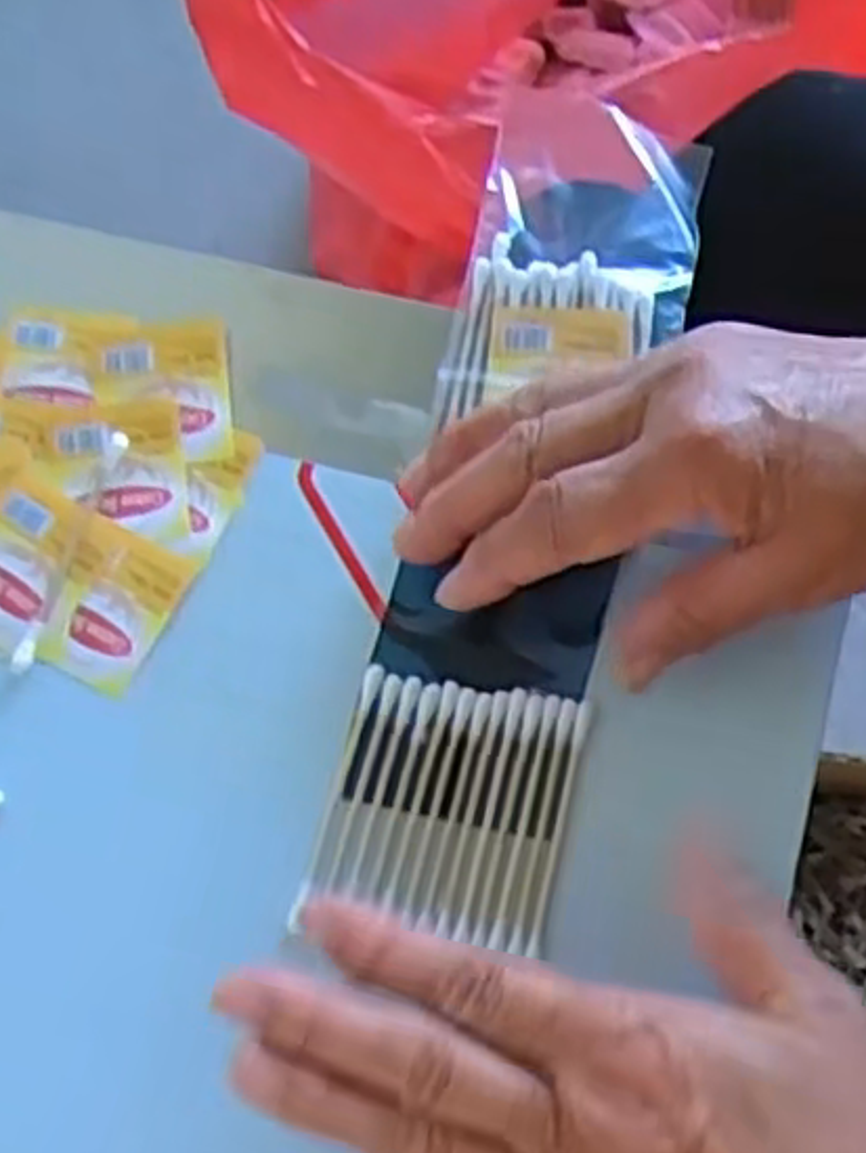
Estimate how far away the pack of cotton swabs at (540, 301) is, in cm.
38.0
